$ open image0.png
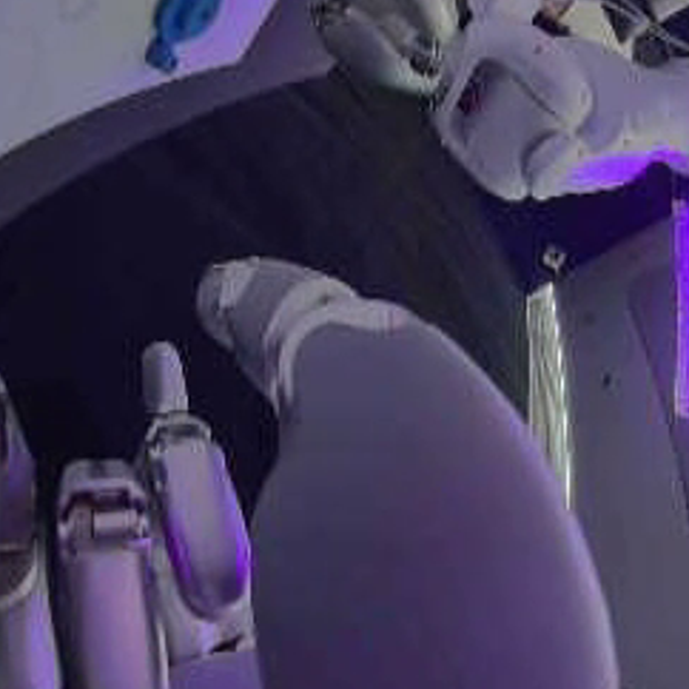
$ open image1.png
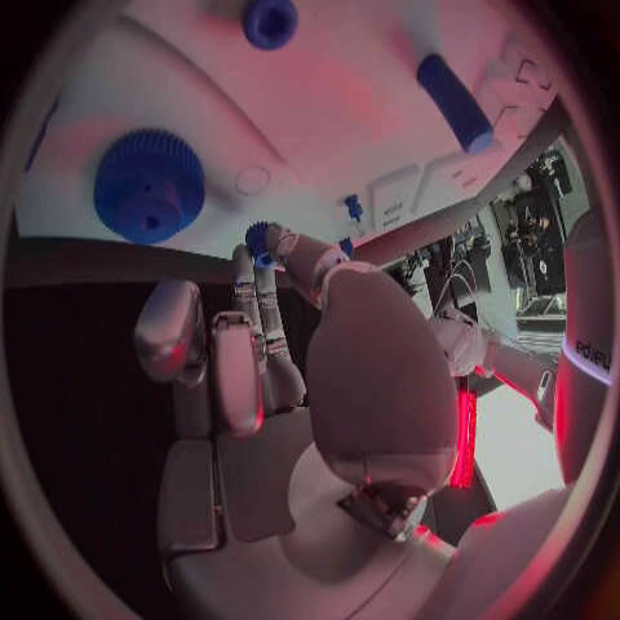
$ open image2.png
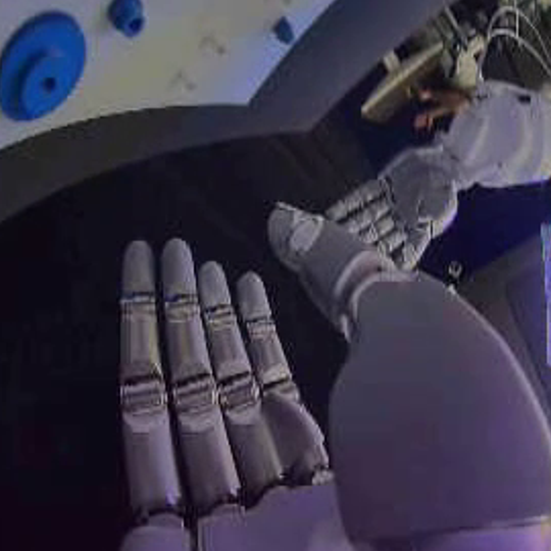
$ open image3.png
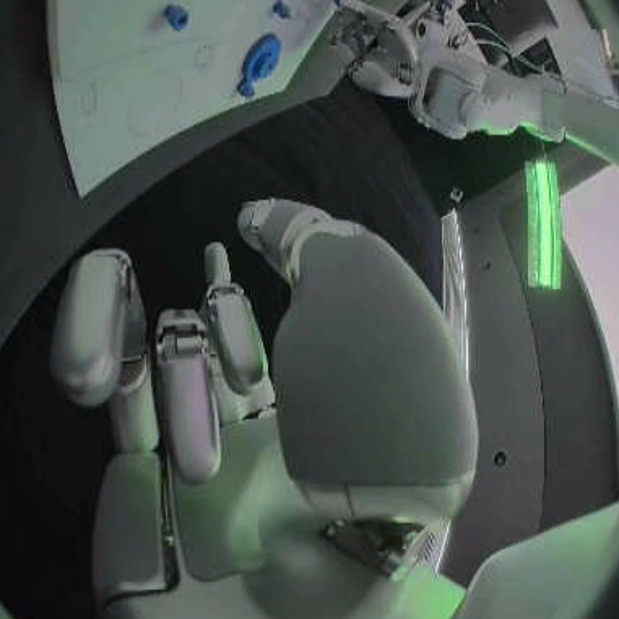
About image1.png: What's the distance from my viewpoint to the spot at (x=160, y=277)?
160 mm
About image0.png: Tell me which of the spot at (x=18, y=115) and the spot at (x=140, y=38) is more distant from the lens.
The spot at (x=140, y=38)
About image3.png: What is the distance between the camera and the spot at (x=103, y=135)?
103 mm
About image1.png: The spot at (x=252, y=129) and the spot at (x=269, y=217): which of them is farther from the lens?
The spot at (x=269, y=217)
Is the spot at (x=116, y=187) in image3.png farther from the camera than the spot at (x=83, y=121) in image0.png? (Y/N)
N
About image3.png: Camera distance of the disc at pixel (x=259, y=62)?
195 mm
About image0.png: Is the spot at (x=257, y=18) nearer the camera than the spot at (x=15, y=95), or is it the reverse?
The spot at (x=15, y=95)
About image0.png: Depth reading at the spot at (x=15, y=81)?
149 mm
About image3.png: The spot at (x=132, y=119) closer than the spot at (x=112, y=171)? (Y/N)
Y
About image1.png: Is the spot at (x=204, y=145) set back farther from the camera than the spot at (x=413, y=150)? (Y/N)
N
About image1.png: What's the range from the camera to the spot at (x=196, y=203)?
75 mm
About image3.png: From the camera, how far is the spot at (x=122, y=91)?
91 mm
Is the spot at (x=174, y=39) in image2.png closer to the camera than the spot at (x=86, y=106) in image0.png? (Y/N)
Y
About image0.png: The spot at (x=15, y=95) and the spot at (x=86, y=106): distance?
75 mm
